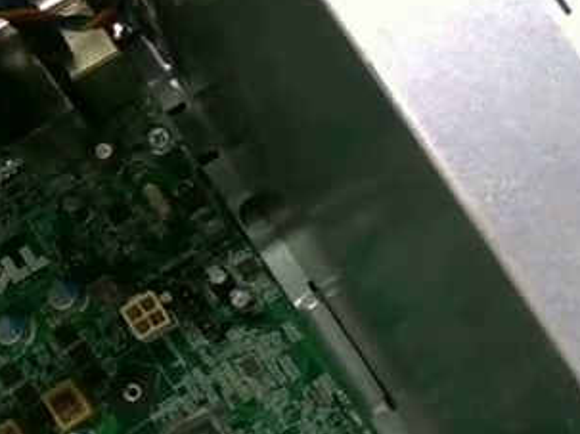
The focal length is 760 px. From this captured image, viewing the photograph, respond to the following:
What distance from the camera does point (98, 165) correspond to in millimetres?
220

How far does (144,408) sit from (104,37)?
0.316 feet

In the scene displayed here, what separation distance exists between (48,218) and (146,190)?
28mm

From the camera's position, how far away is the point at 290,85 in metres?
0.11

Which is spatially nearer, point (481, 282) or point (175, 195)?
point (481, 282)

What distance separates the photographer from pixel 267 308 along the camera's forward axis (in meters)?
0.21

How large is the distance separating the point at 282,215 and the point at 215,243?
0.093 feet

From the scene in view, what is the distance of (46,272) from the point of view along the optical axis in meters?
0.21

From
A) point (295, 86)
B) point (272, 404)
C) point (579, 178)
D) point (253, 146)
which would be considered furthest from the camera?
point (272, 404)

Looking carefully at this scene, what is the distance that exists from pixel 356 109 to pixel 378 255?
0.128ft

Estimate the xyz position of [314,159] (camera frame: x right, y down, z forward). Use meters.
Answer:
(0.004, -0.009, 0.123)

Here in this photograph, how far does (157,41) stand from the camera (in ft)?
0.70

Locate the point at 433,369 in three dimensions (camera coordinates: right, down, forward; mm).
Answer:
(26, 28, 133)

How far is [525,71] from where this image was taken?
0.08 m

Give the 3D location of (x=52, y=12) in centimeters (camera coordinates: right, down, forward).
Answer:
(-5.7, -4.9, 19.3)

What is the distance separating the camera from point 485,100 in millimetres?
75

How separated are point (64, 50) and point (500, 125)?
146 millimetres

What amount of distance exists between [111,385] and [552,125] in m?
0.16

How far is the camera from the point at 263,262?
214 millimetres

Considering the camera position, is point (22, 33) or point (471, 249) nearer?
point (471, 249)

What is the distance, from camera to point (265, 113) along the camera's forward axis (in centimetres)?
14.0

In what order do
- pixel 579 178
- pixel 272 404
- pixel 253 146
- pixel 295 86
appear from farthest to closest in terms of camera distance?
pixel 272 404, pixel 253 146, pixel 295 86, pixel 579 178

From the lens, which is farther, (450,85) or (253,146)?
(253,146)
